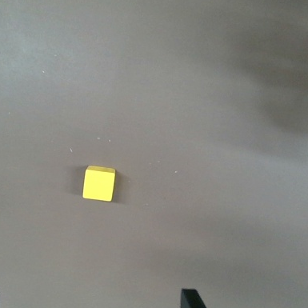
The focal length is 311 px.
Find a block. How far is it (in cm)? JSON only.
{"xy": [99, 184], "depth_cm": 52.5}
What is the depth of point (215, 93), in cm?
52.8
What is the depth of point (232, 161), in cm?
55.0
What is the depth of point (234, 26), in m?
0.51
